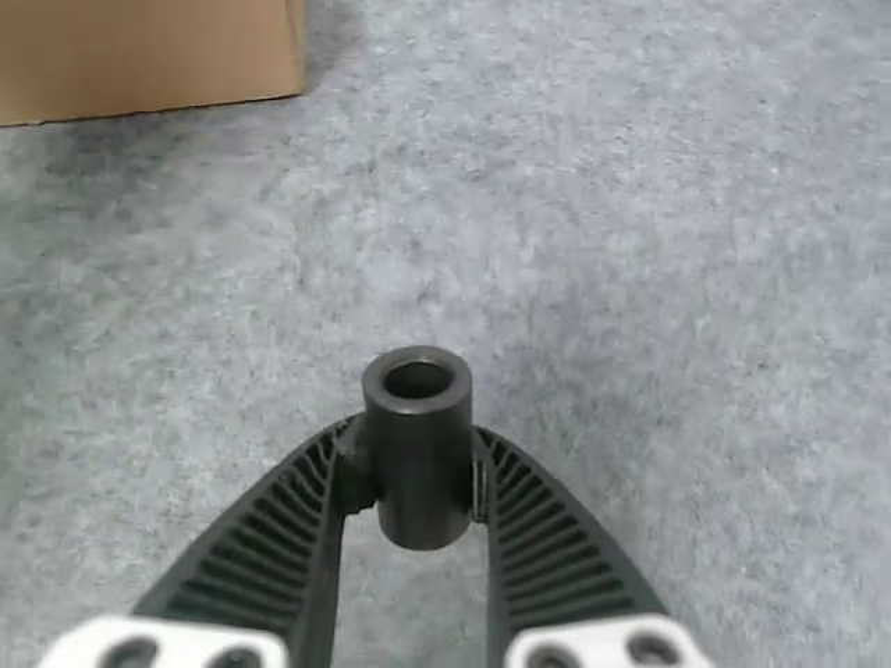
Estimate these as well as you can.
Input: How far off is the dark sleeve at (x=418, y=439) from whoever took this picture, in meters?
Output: About 0.112 meters
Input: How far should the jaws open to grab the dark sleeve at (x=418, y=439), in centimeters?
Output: About 2.5 centimeters
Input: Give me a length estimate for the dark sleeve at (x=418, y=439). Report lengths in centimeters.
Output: About 4.1 centimeters
